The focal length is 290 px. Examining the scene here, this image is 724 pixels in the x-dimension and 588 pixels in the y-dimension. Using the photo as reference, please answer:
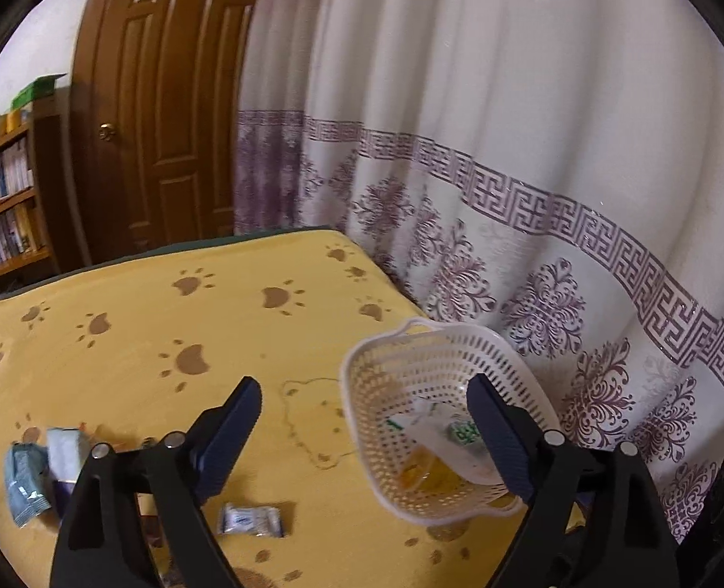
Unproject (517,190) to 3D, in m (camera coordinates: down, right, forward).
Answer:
(-0.102, 0.151, 0.244)

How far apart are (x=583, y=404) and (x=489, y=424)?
210 mm

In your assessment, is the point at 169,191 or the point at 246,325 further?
the point at 169,191

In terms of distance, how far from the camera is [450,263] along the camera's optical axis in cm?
34.0

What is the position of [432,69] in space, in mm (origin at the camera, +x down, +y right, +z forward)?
(-373, 115, 371)

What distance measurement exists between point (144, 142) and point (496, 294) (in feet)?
4.267

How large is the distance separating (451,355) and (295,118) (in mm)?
785

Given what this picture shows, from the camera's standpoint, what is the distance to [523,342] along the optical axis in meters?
0.356

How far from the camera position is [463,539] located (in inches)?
6.64

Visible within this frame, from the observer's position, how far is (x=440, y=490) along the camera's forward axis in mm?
182

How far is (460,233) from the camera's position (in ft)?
1.034

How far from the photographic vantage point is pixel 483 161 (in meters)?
0.262

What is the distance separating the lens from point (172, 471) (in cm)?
5.4

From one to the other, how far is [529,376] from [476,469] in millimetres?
96

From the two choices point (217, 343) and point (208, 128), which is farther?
point (208, 128)

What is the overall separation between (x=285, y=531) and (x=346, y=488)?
0.064 metres

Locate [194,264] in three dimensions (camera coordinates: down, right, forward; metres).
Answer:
(-0.046, -0.259, 0.399)

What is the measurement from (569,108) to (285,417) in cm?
39.9

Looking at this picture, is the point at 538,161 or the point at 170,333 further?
the point at 170,333

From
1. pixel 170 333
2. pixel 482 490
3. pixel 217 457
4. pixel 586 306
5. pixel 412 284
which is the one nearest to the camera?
pixel 217 457

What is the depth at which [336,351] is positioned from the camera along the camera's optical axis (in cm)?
32.1

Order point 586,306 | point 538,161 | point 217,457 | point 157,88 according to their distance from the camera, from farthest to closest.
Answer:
point 157,88, point 586,306, point 538,161, point 217,457

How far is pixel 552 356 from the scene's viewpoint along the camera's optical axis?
317 mm
